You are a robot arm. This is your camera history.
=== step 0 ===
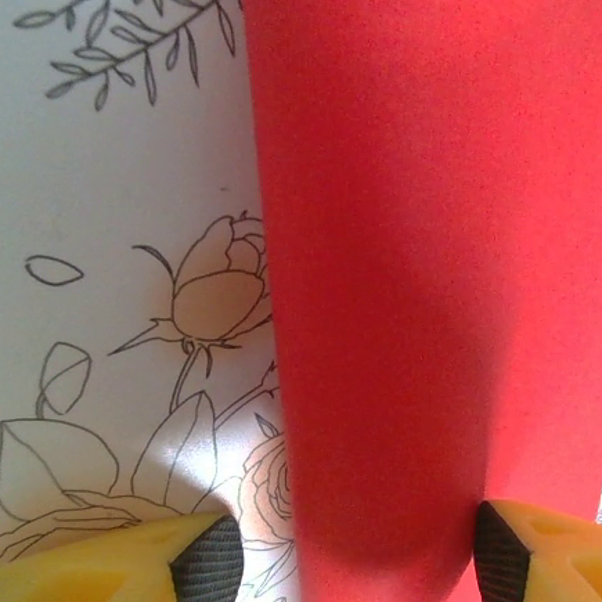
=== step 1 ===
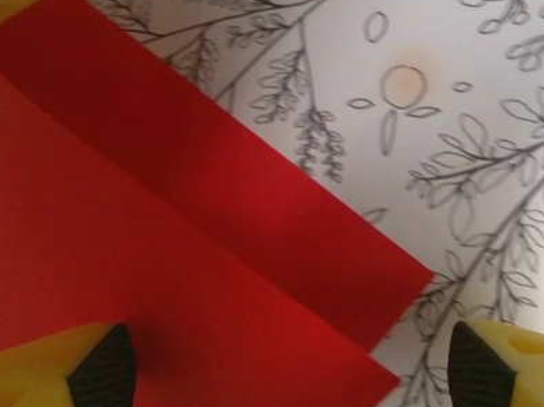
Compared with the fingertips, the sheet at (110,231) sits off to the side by 4 cm left.
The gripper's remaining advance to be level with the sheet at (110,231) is 2 cm.
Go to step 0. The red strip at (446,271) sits 5 cm from the gripper's fingertips.
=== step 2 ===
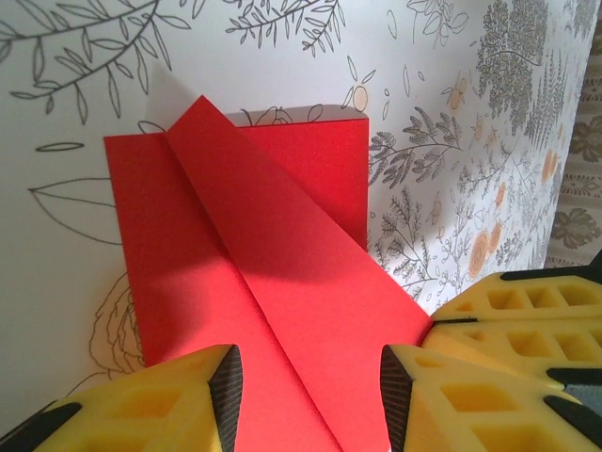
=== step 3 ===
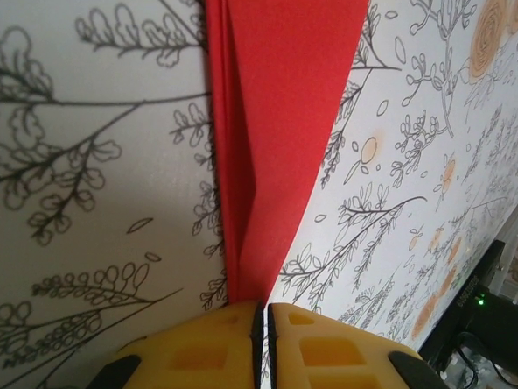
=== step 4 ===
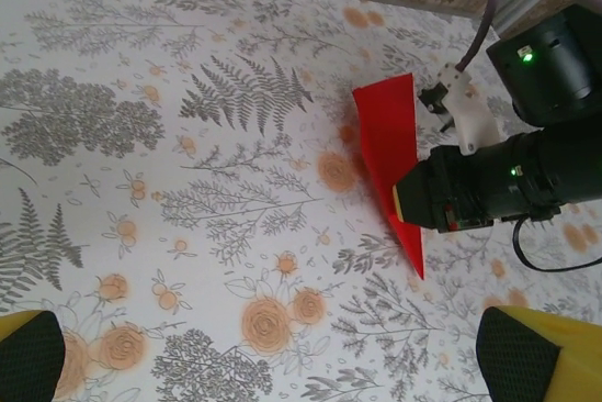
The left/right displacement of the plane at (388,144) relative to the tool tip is 13 cm right.
